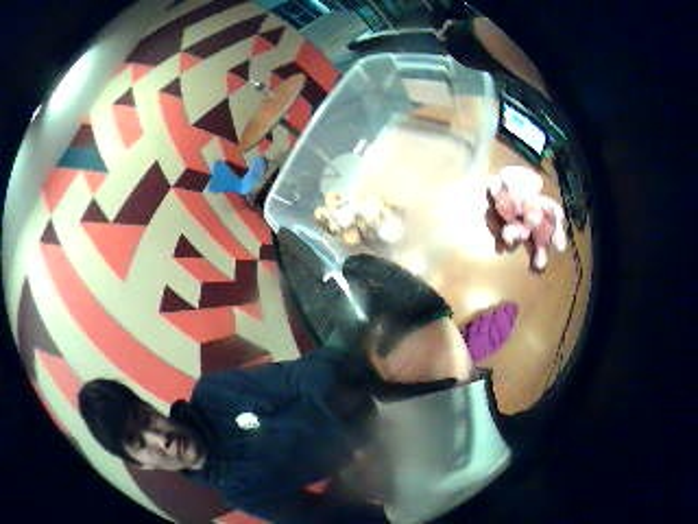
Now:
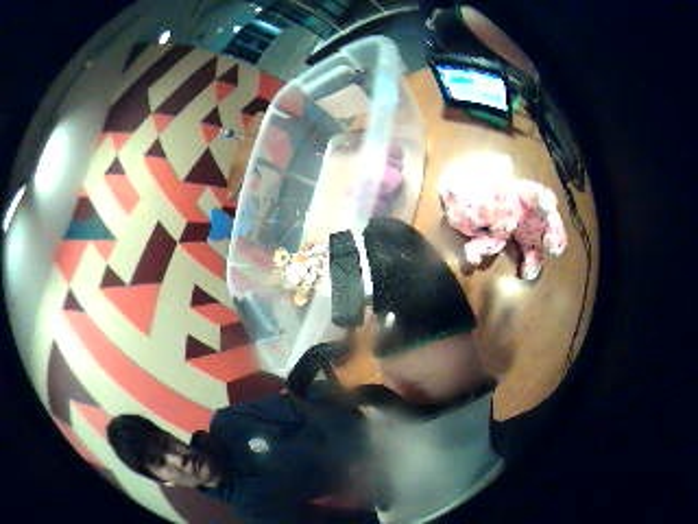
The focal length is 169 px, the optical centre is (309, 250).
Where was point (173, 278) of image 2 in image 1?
[159, 223]
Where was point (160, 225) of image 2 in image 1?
[157, 166]
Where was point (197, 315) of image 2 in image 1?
[179, 267]
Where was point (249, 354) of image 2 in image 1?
[228, 317]
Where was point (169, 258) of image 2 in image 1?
[159, 202]
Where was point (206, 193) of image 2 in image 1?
[212, 142]
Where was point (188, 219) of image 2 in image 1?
[188, 165]
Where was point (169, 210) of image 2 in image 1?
[169, 152]
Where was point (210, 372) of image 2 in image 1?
[185, 331]
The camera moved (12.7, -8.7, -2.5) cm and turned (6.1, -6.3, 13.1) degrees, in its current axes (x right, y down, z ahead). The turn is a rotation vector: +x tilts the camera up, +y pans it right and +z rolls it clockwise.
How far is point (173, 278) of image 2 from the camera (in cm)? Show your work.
Match in image 1: (159, 223)
Lens distortion: too large to triangulate
Depth by eye: about 134.4 cm
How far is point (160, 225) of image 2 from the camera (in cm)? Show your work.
Match in image 1: (157, 166)
Lens distortion: too large to triangulate
Depth by eye: about 158.0 cm
